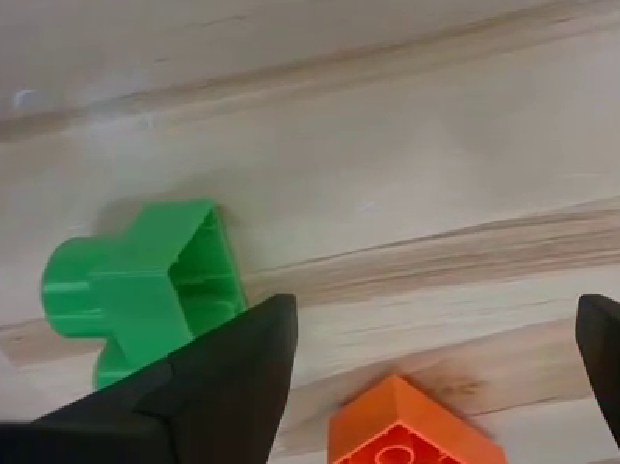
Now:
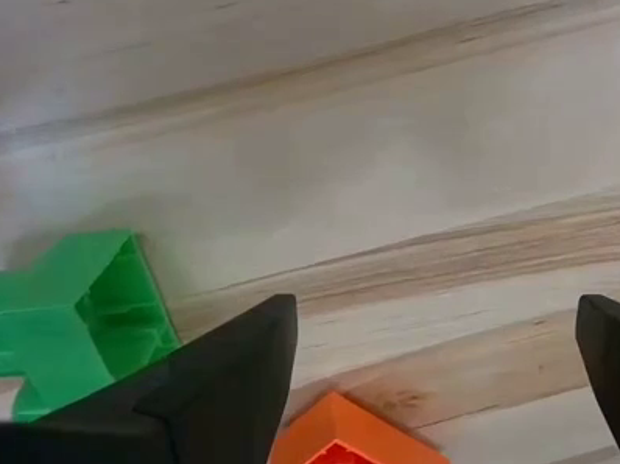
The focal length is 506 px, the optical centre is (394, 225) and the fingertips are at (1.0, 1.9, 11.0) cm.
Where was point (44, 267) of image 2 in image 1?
[133, 233]
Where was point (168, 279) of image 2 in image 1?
[243, 252]
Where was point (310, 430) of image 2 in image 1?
[371, 410]
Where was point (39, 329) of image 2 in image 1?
[131, 292]
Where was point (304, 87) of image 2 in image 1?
[386, 66]
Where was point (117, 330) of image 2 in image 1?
[190, 301]
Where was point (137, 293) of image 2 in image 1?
[214, 264]
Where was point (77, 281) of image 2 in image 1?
[165, 248]
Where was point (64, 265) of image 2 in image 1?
[151, 233]
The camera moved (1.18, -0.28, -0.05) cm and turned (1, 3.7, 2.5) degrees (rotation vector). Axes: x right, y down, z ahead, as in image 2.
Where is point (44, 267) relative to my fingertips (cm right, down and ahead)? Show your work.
In image 1: (133, 233)
Lens distortion: small
Without the rotation = (133, 233) rotated by (-1, -3.7, -2.5) degrees = (91, 255)
Parallax in x = 91 - 44 = 47 px
Pixels from centre = 91 - 394 = -303 px
Depth = (focal length * move right - pixels from centre * move ahead) / parallax = (506 * 1.18 - (-303) * (-0.05)) / 47 = (597.08 - 15.15) / 47 = 581.93 / 47 = 12.4 cm
Right of the camera = (x - centre x) * depth / focal length = (44 - 394) * 12.4 / 506 = -8.6 cm
Down from the camera = (y - centre y) * depth / focal length = (267 - 225) * 12.4 / 506 = 1.0 cm
Offset = (right, down, depth) - fingertips = (-8.6, 1.0, 12.4) - (1.0, 1.9, 11.0) = (-9.6, -0.9, 1.4) cm
Would the fingertips close on that exact spot? no
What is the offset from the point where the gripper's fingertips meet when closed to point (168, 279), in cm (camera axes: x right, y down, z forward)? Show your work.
In image 1: (243, 252)
Lens distortion: small
Without the rotation = (243, 252) rotated by (-1, -3.7, -2.5) degrees = (208, 269)
Parallax in x = 208 - 168 = 40 px
Pixels from centre = 208 - 394 = -186 px
Depth = (focal length * move right - pixels from centre * move ahead) / parallax = (506 * 1.18 - (-186) * (-0.05)) / 40 = (597.08 - 9.3) / 40 = 587.78 / 40 = 14.7 cm
Right of the camera = (x - centre x) * depth / focal length = (168 - 394) * 14.7 / 506 = -6.6 cm
Down from the camera = (y - centre y) * depth / focal length = (279 - 225) * 14.7 / 506 = 1.6 cm
Offset = (right, down, depth) - fingertips = (-6.6, 1.6, 14.7) - (1.0, 1.9, 11.0) = (-7.6, -0.3, 3.7) cm
Would the fingertips close on that exact spot? no
